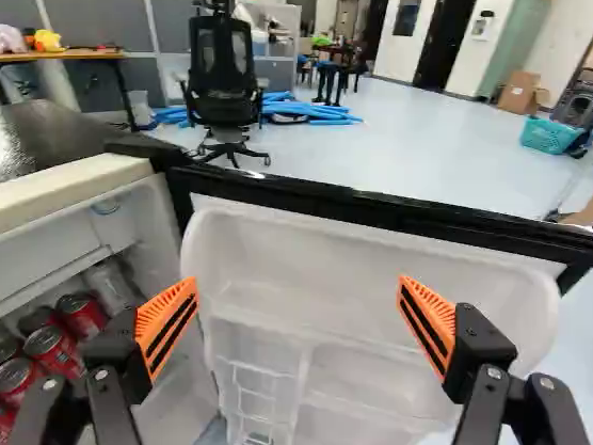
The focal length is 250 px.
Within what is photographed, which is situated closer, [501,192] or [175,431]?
[175,431]

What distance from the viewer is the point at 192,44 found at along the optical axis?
1484 millimetres

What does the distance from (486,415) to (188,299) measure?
0.533 feet

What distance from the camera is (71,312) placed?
0.447 m

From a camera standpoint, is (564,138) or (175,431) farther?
(564,138)

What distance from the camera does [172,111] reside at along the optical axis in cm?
278.4

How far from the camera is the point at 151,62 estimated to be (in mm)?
2555

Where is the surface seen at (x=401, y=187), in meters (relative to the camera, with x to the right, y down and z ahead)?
(0.837, -0.279, 2.038)

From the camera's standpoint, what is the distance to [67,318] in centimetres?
44.9

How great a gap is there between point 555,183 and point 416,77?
4.894 meters

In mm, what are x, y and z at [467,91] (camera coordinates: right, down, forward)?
(3518, -2695, 5244)

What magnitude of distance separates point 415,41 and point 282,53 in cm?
459.5

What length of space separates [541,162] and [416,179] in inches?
67.81

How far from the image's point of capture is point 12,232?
0.685ft

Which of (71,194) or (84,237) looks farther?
(84,237)

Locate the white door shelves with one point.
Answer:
[338,282]

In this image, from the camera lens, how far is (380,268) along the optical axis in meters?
0.278

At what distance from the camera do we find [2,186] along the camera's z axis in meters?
0.214
